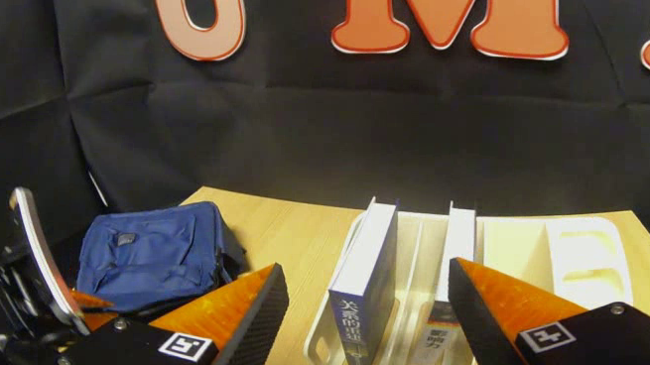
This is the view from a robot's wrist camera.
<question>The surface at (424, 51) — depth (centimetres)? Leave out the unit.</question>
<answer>43.0</answer>
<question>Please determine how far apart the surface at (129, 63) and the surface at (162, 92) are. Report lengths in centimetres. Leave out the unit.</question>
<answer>11.6</answer>
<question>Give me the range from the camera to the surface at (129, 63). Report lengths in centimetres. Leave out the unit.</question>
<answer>57.7</answer>
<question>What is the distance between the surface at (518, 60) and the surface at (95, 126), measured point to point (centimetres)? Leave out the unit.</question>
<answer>90.5</answer>
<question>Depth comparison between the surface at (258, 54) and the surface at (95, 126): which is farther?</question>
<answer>surface at (95, 126)</answer>
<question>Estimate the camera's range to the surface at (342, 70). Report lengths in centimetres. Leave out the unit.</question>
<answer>51.0</answer>
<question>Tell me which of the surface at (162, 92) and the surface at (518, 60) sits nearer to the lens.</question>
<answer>surface at (518, 60)</answer>
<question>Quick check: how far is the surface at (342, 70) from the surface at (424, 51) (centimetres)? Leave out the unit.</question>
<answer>14.6</answer>
